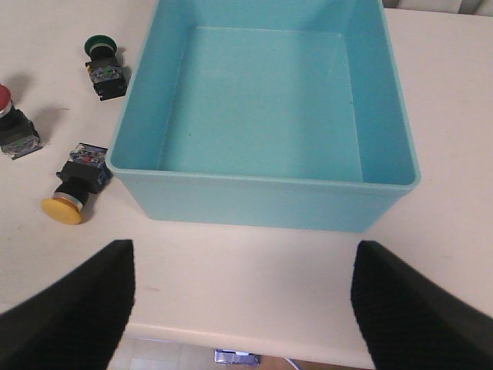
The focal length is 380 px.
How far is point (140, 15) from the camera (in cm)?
54.4
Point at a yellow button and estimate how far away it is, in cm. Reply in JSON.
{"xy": [60, 210], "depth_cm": 35.1}
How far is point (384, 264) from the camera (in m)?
0.097
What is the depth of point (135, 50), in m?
0.507
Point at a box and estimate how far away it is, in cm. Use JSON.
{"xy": [264, 119], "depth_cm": 44.1}
